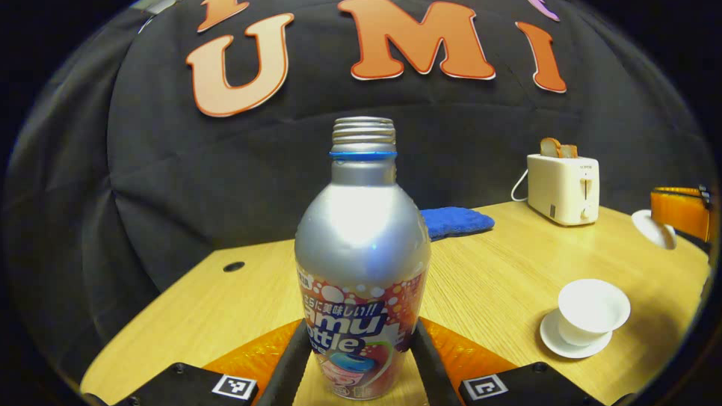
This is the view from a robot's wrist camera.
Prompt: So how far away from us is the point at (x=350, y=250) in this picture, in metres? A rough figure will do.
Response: 0.08

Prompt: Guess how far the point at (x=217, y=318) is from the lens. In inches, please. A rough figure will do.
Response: 10

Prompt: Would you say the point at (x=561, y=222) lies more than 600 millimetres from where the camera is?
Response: no

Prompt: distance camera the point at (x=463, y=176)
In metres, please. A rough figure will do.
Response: 0.54

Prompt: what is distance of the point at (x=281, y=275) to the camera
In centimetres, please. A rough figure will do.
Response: 37

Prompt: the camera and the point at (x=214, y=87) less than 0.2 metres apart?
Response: no

